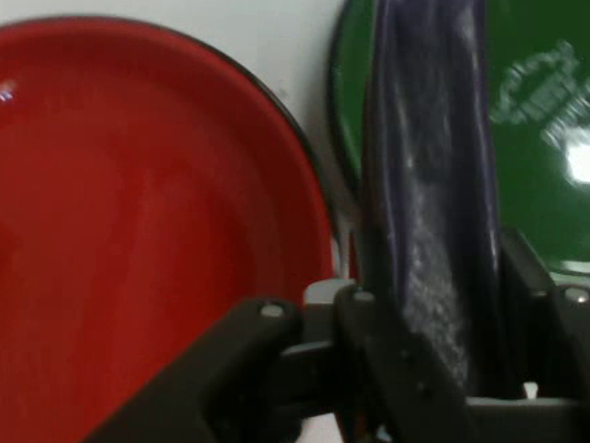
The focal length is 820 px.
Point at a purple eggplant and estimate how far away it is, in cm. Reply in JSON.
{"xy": [428, 245], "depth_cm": 16.5}
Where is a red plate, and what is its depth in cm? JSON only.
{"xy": [142, 188], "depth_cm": 36.7}
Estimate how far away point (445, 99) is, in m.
0.174
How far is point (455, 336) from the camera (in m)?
0.159
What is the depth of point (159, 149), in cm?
37.2
